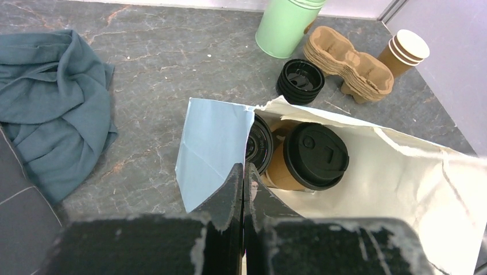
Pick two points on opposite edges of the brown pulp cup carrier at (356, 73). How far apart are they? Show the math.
Actual size ≈ 20.7 cm
Edges: (307, 40), (386, 94)
Apparent size = √((386 − 307)² + (94 − 40)²) = 96 px
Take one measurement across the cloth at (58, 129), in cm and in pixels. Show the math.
Actual size ≈ 22.0 cm
Edges: (53, 32), (62, 198)
Apparent size = √((62 − 53)² + (198 − 32)²) = 166 px
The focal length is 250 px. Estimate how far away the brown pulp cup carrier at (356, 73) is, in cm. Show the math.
Distance from the camera = focal length × actual size / apparent size = 250 × 20.7 / 96 = 53.9 cm
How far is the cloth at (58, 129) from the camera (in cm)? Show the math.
Distance from the camera = focal length × actual size / apparent size = 250 × 22.0 / 166 = 33.1 cm
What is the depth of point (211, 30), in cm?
56.3
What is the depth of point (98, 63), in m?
0.378
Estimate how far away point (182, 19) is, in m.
0.554
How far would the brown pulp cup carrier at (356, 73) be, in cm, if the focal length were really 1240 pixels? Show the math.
Distance from the camera = focal length × actual size / apparent size = 1240 × 20.7 / 96 = 267.4 cm
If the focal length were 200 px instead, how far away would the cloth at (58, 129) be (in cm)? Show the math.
Distance from the camera = focal length × actual size / apparent size = 200 × 22.0 / 166 = 26.5 cm
